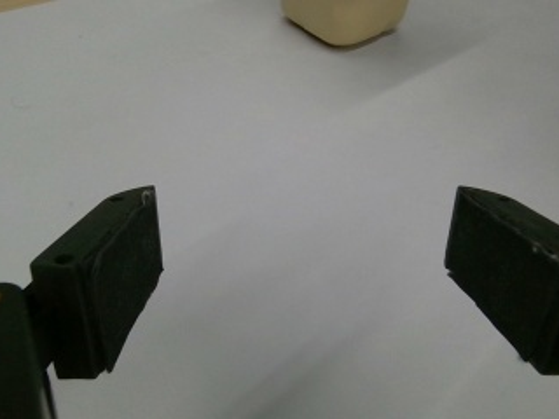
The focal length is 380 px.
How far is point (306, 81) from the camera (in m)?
0.269
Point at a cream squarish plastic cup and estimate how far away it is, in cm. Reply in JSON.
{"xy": [345, 21], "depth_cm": 27.4}
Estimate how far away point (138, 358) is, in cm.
14.6
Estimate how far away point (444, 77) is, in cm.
28.2
